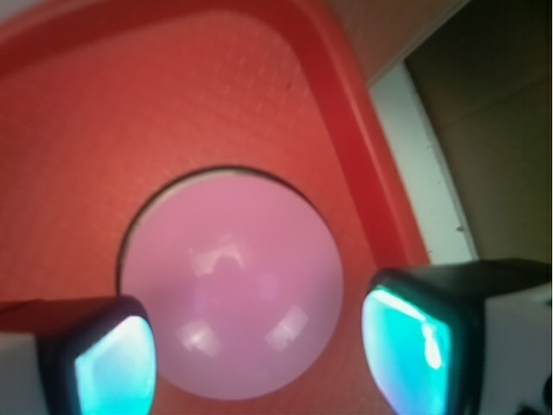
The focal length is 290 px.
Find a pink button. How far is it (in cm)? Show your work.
Location: (233, 265)
Endpoints: (187, 179), (284, 385)
Apparent size = sqrt((284 - 187)^2 + (385 - 179)^2) = 228 px
True size: about 7.2 cm
Distance = focal length * true size / apparent size = 290 * 7.2 / 228 = 9.2 cm
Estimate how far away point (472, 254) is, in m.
0.149
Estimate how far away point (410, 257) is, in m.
0.118
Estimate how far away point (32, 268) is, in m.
0.112
